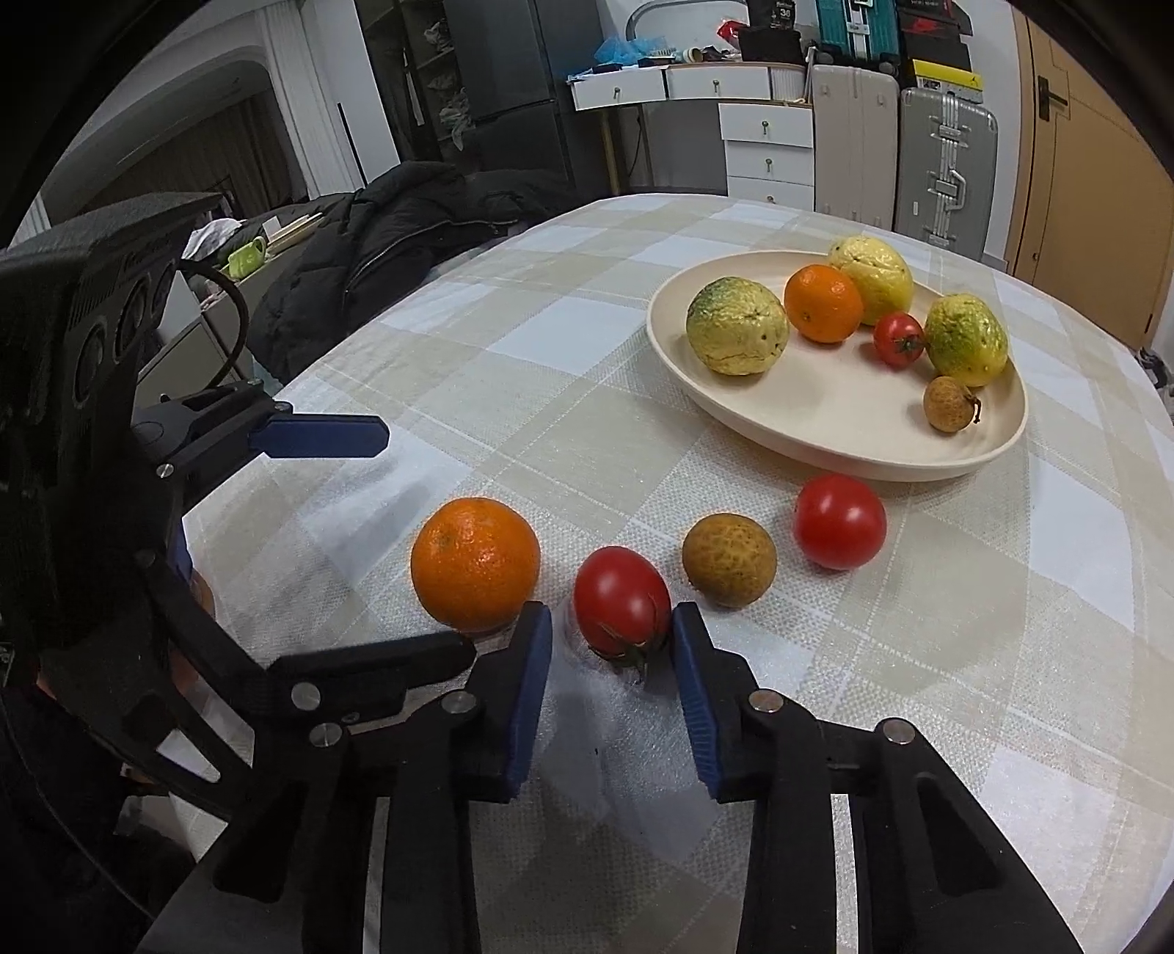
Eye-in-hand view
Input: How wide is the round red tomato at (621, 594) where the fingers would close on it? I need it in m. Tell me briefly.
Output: Best guess: 0.03 meters.
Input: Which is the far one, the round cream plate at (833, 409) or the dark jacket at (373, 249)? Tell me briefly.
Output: Probably the dark jacket.
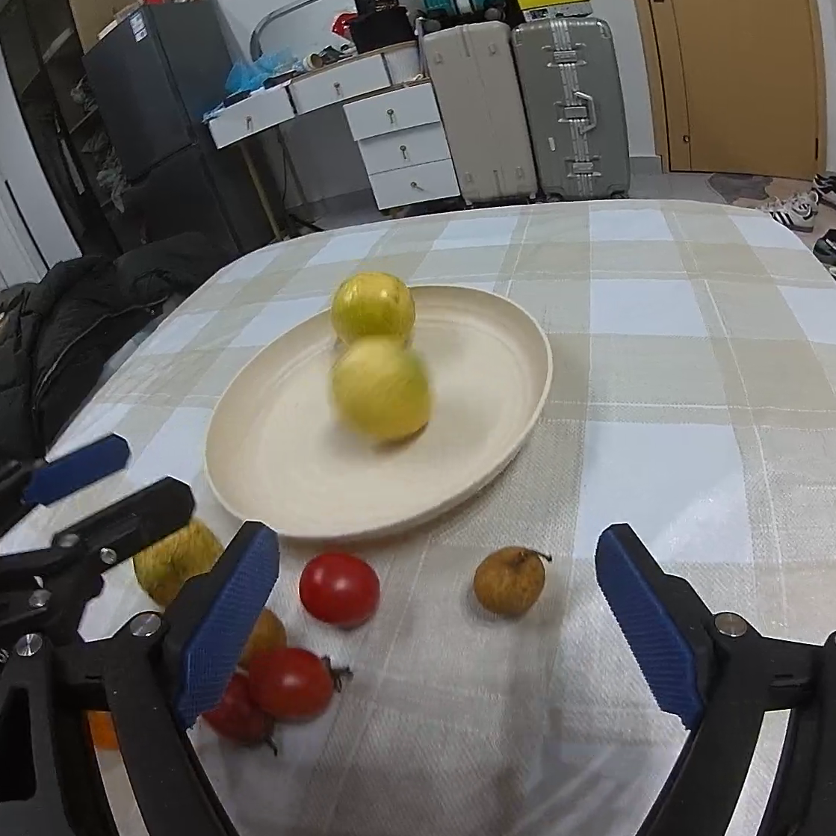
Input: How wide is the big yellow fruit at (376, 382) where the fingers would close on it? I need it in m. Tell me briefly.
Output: Best guess: 0.05 meters.
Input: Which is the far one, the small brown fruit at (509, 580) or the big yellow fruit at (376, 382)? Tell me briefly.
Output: Probably the big yellow fruit.
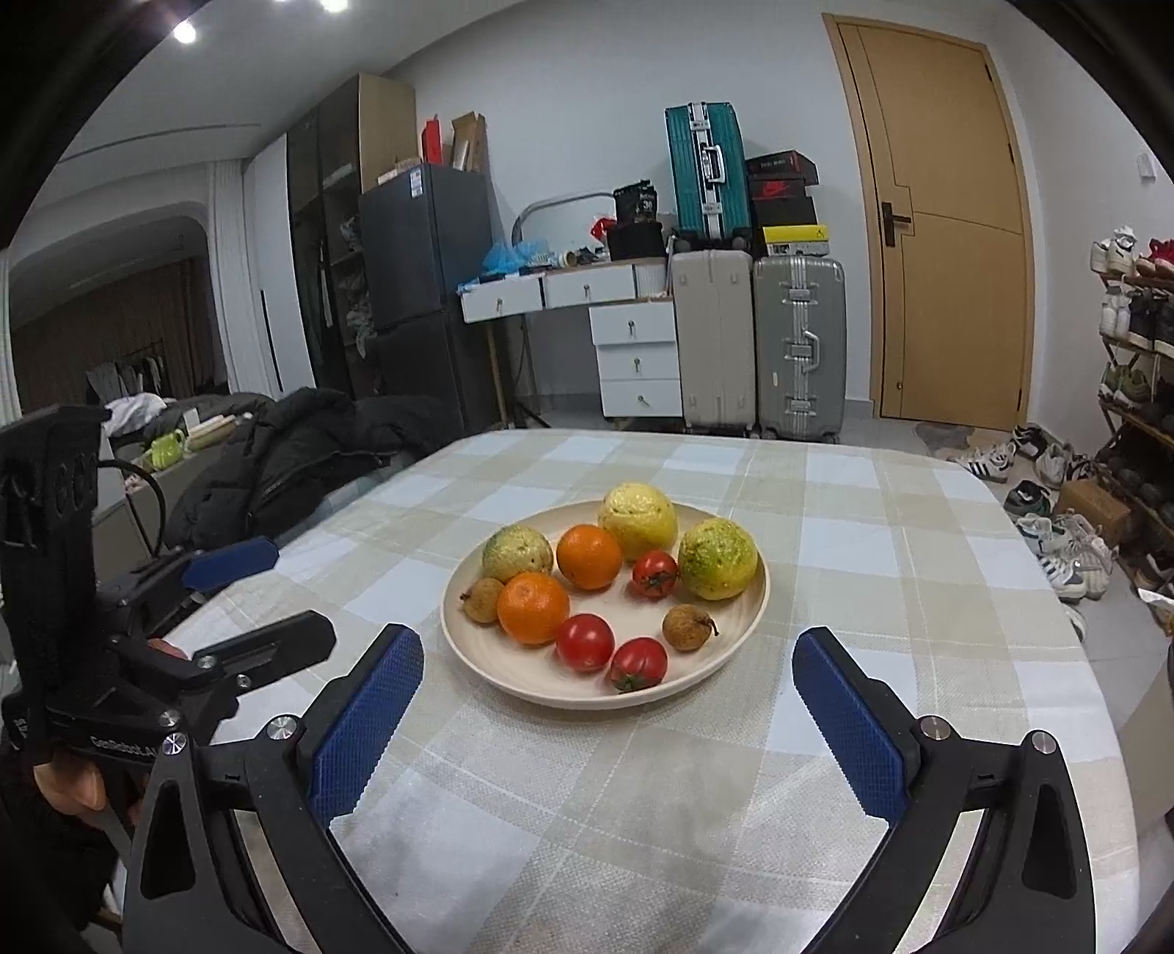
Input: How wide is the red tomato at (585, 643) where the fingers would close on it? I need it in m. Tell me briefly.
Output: Best guess: 0.03 meters.
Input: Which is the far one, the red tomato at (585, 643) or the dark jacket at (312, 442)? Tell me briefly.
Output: Probably the dark jacket.
